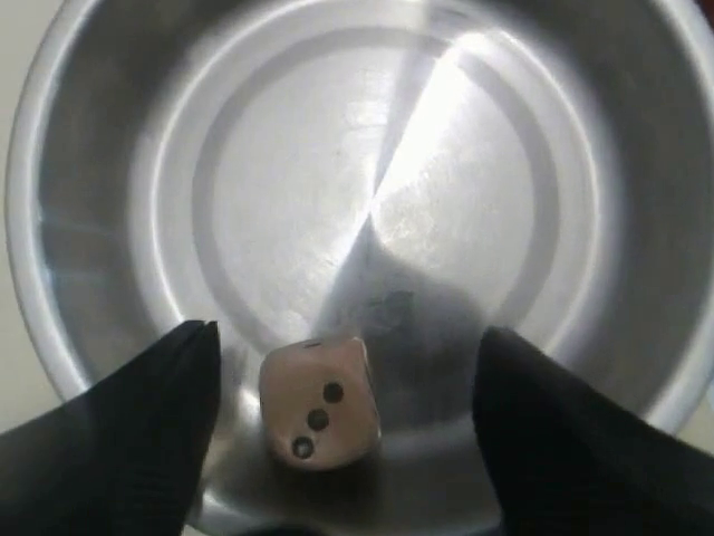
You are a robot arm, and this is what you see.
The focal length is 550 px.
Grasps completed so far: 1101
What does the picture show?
A pinkish die with three dark pips facing the camera sits in a round metal bowl, near two dark gripper fingers.
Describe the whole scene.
A shiny, round metal bowl or pan fills most of the view, with light and shadow reflected across its base. A pale pinkish die with black pips rests inside it, towards the bottom of the image. Two dark, blurry gripper fingers reach in from the lower left and lower right.
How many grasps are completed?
1101 grasps
How far into the scene is the die at (318, 403), counting from the camera?
13.4 cm
Does pixel (92, 371) or pixel (225, 132) sit farther from the camera?
Pixel (225, 132)
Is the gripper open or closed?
It's open
